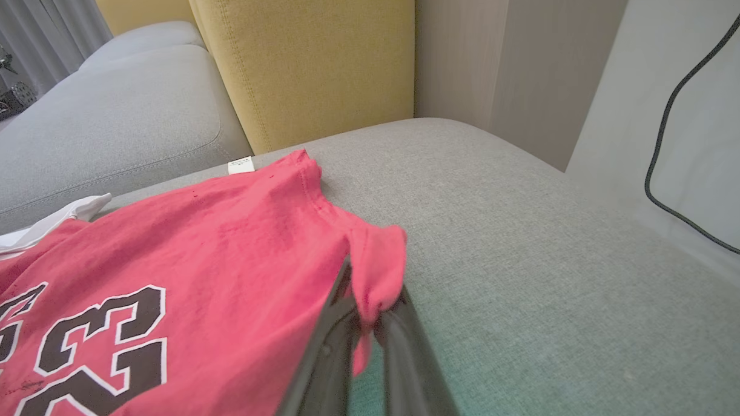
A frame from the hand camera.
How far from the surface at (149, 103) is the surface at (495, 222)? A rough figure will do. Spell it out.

Seven hundred six millimetres.

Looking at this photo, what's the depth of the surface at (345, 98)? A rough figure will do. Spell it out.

Five hundred six millimetres.

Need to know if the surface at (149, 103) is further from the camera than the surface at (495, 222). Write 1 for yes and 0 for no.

1

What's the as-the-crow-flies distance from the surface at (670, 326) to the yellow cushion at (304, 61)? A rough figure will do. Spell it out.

Four hundred eighty-three millimetres.

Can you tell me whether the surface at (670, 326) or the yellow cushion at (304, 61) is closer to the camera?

The surface at (670, 326).

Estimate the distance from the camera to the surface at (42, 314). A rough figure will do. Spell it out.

One hundred seventy-seven millimetres.

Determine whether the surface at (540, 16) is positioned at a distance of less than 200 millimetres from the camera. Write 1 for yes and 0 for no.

0

